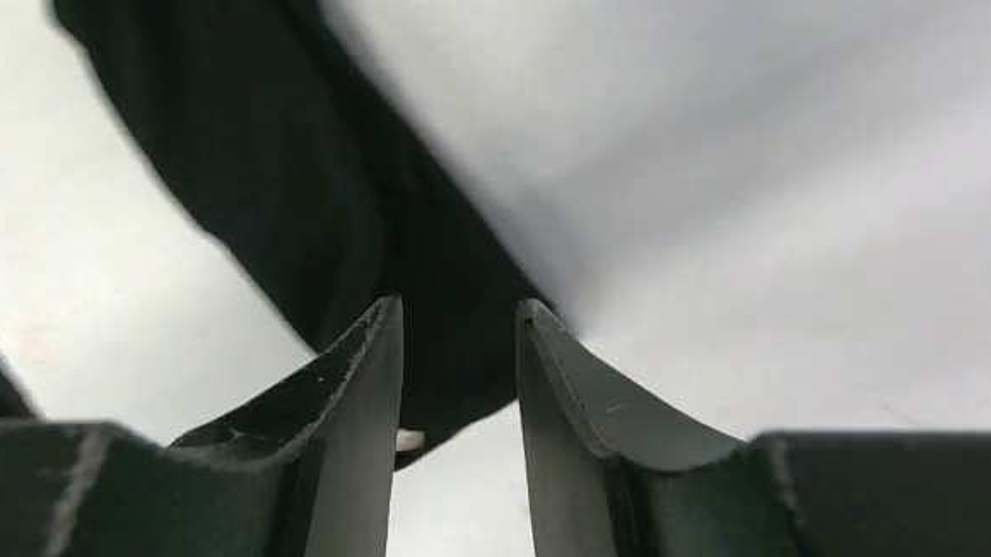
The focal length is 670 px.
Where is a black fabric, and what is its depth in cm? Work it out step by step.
Location: (188, 2)
Edge pixels: (206, 228), (391, 109)
Span in the image = √((391 - 206)² + (228 - 109)²) = 220 px
Real span ≈ 7.5 cm
Distance = focal length × real span / span in the image = 670 × 7.5 / 220 = 22.8 cm
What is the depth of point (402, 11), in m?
0.211
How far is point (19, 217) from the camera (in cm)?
24.5
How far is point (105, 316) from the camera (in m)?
0.253
